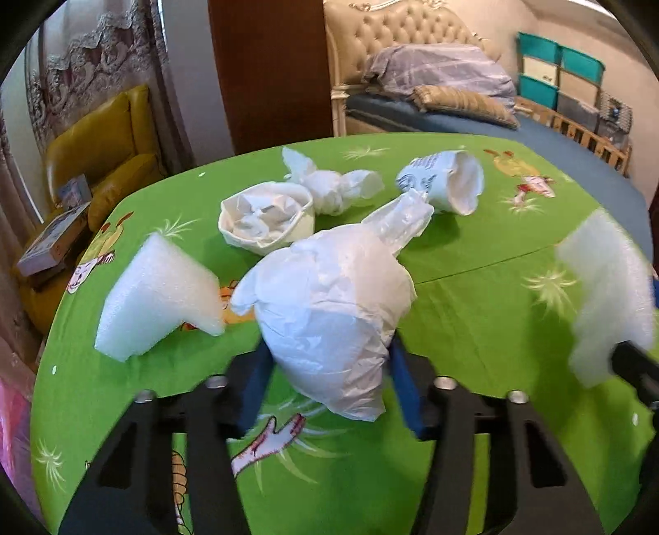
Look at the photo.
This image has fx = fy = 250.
Between the point at (359, 106) and the bag located at (329, 312), what's the distance? Answer in a sentence.
A string stretched from the point at (359, 106) to the bag located at (329, 312) would measure 1700 millimetres.

Between the point at (218, 121) and the table located at (473, 312), what's the distance? Answer in a sentence.
A string stretched from the point at (218, 121) to the table located at (473, 312) would measure 1463 millimetres.

Between the point at (359, 243) and the point at (146, 144), what's the distance? Answer in a sentence.
A string stretched from the point at (359, 243) to the point at (146, 144) would measure 1444 millimetres.

Between the point at (253, 381) and the point at (336, 262), what's the distance? Answer in a sentence.
A string stretched from the point at (253, 381) to the point at (336, 262) would measure 50 millimetres.

Find the depth of the table located at (473, 312). Answer in a sentence.
The camera sees the table located at (473, 312) at a depth of 138 millimetres.

